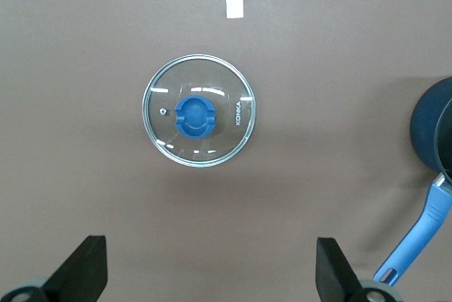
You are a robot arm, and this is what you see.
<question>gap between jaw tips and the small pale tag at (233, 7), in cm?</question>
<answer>41.6 cm</answer>
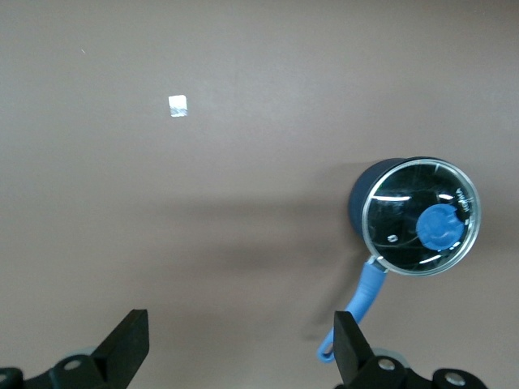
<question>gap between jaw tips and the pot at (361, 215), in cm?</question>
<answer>32.3 cm</answer>
